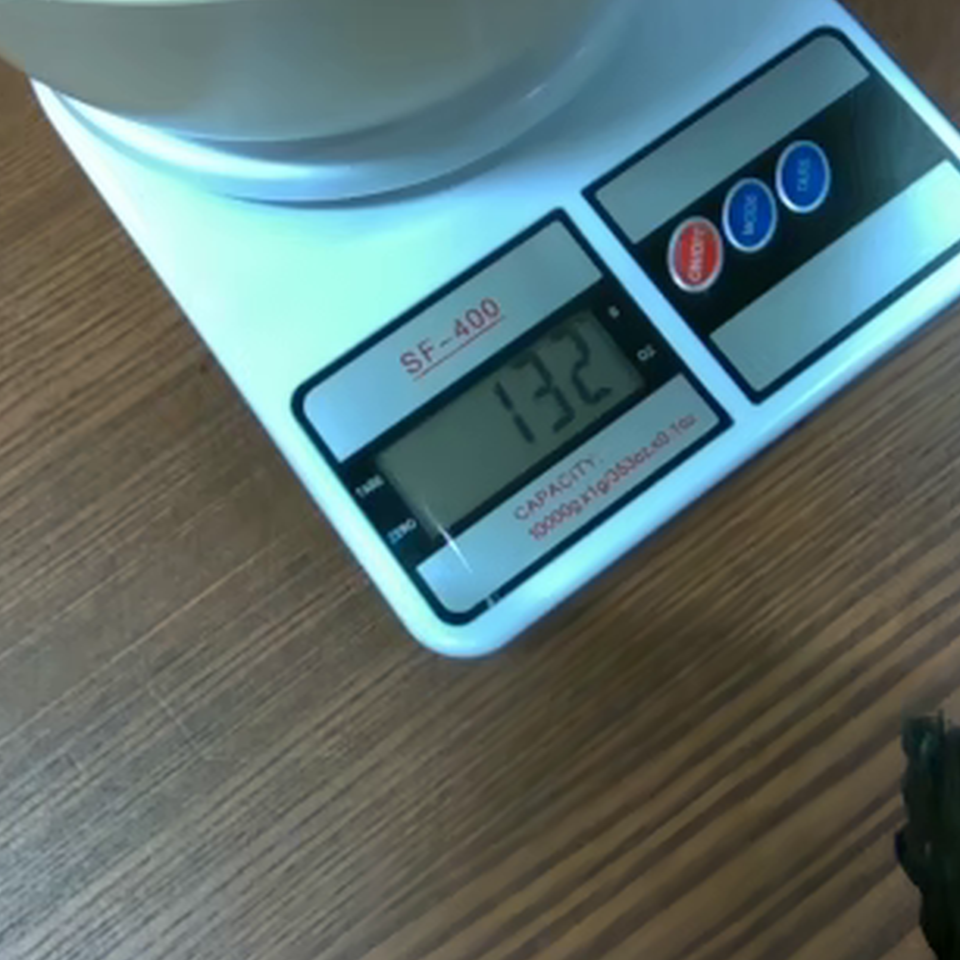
the display major axis length: 0.051 m
the display est. width: 0.020 m
direct distance the display at 564,379–the bowl at 320,51: 0.080 m
